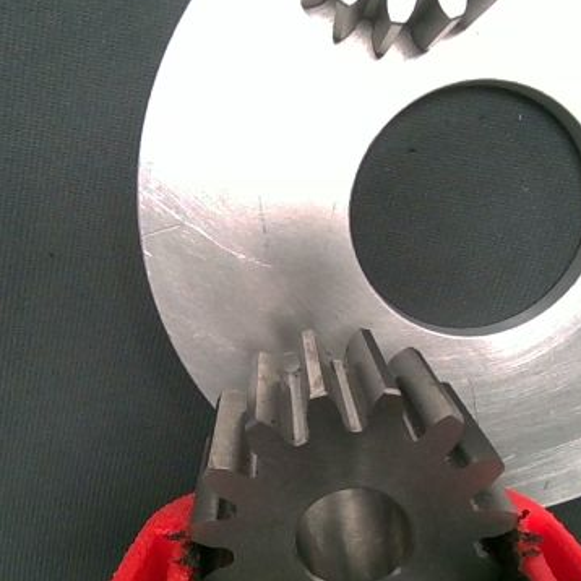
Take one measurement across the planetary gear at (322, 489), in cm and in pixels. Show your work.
Physical size ≈ 4.0 cm
Edge pixels: (212, 440), (491, 566)
Apparent size = √((491 - 212)² + (566 - 440)²) = 306 px
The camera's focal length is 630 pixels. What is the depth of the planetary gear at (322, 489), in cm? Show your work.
Depth = focal length × physical size / apparent size = 630 × 4.0 / 306 = 8.2 cm
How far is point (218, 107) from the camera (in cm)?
10.8
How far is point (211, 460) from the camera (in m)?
0.078
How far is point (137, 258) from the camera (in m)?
0.120
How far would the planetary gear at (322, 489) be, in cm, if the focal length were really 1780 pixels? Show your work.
Depth = focal length × physical size / apparent size = 1780 × 4.0 / 306 = 23.3 cm
